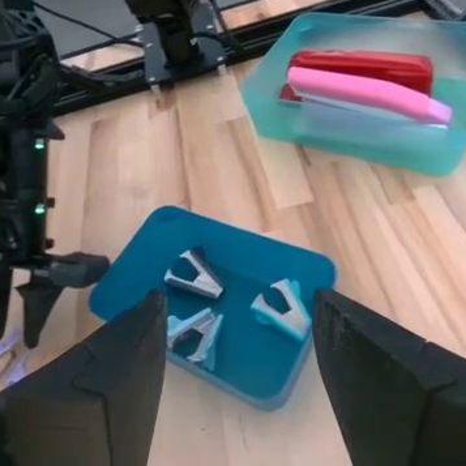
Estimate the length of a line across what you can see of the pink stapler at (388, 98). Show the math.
Real size ≈ 17.3 cm
Edges: (287, 80), (452, 110)
Size in pixels = sqrt((452 - 287)^2 + (110 - 80)^2) = 168 px
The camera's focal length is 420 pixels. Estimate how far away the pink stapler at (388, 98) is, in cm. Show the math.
Depth = focal length * real size / size in pixels = 420 * 17.3 / 168 = 43.2 cm
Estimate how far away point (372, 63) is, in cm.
48.3
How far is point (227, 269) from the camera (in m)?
0.427
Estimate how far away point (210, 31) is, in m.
0.651
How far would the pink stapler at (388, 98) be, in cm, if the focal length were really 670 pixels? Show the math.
Depth = focal length * real size / size in pixels = 670 * 17.3 / 168 = 69.0 cm
